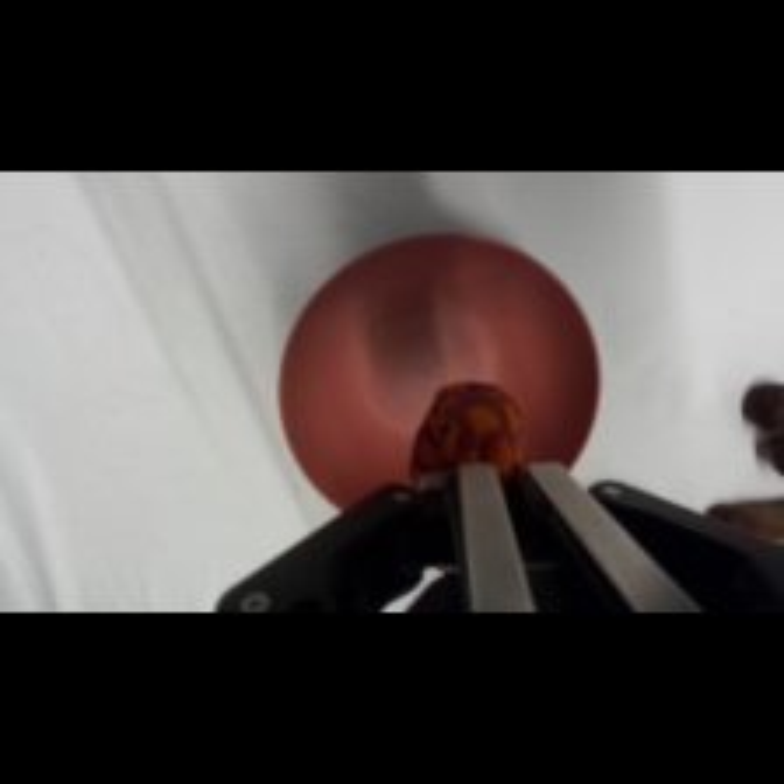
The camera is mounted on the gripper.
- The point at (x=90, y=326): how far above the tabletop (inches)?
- It's 0.0in up.
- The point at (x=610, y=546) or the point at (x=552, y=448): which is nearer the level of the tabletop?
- It's the point at (x=552, y=448).
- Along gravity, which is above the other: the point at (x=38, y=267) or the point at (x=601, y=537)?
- The point at (x=601, y=537) is higher.
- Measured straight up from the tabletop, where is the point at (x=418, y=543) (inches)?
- Its height is 7.2in.
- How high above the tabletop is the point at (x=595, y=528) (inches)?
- It's 8.0in up.
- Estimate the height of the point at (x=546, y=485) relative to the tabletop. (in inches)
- Its height is 7.2in.
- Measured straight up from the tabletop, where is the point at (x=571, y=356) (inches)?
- It's 1.9in up.
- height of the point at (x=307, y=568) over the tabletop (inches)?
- It's 8.1in up.
